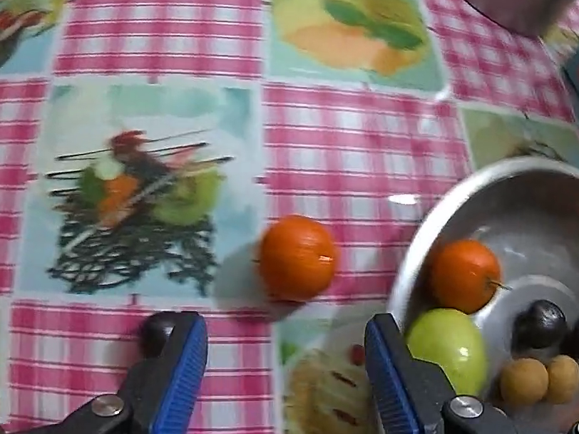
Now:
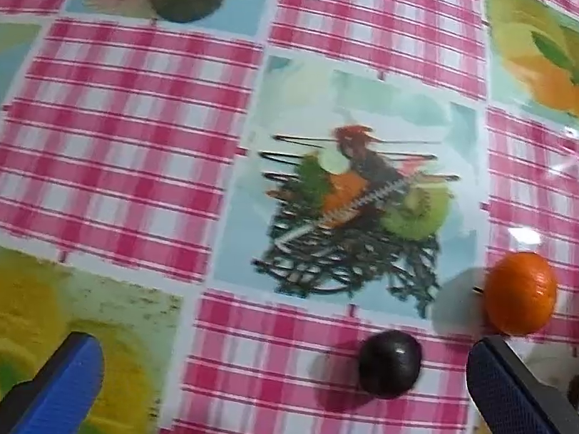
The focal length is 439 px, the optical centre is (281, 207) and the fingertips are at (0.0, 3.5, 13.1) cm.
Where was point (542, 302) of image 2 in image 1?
[308, 263]
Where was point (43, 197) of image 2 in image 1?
out of view
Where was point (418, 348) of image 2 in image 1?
[197, 326]
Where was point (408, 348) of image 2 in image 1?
[176, 326]
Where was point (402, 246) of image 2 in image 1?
[176, 233]
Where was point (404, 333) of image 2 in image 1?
[178, 313]
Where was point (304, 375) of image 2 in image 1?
[100, 363]
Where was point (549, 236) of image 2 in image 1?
[342, 195]
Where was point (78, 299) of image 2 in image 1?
out of view
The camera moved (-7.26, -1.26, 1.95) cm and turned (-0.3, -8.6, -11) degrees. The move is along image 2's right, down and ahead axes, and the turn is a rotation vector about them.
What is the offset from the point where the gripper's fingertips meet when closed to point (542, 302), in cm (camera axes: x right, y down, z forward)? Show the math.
In image 1: (308, 263)
Lens distortion: too large to triangulate
Depth by eye ≈ 15.2 cm
Right of the camera ≈ 10.6 cm
Down from the camera ≈ 3.8 cm
From the fingertips = (right, down, depth) − fingertips = (10.6, 3.8, 15.2) − (0.0, 3.5, 13.1) = (10.6, 0.3, 2.1) cm
Is that point where the fingertips would close? no
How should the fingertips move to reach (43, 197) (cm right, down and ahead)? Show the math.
In image 1: out of view, so can't triangulate
Depth by eye ≈ 17.6 cm
Right of the camera ≈ -10.7 cm
Down from the camera ≈ -0.5 cm
From the fingertips = (right, down, depth) − fingertips = (-10.7, -0.5, 17.6) − (0.0, 3.5, 13.1) = (-10.7, -4.0, 4.5) cm
Is that point where the fingertips would close? no
